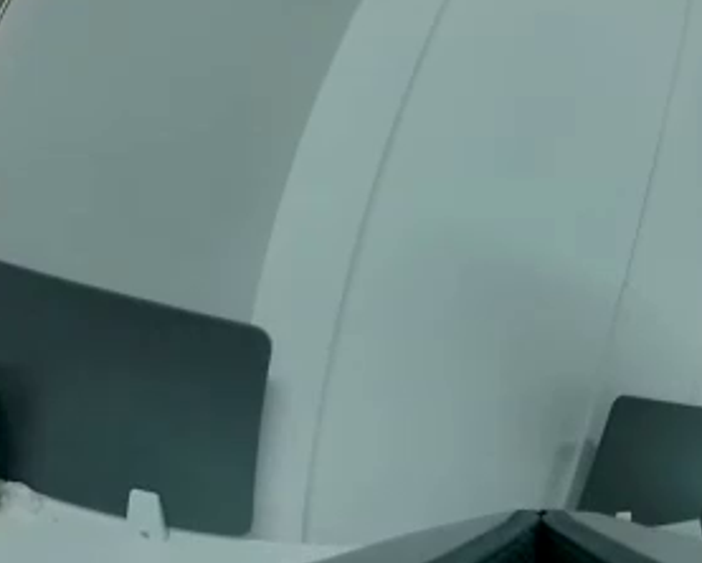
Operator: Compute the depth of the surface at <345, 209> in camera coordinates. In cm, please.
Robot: Approx. 46.5 centimeters.
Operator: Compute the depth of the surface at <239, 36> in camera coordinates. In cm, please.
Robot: Approx. 50.9 centimeters.
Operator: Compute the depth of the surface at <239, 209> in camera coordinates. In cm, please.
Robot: Approx. 50.9 centimeters.
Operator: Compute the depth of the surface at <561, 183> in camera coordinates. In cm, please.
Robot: Approx. 51.3 centimeters.
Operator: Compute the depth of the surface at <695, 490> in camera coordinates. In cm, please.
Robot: Approx. 43.5 centimeters.
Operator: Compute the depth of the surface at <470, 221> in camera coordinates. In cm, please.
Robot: Approx. 50.5 centimeters.
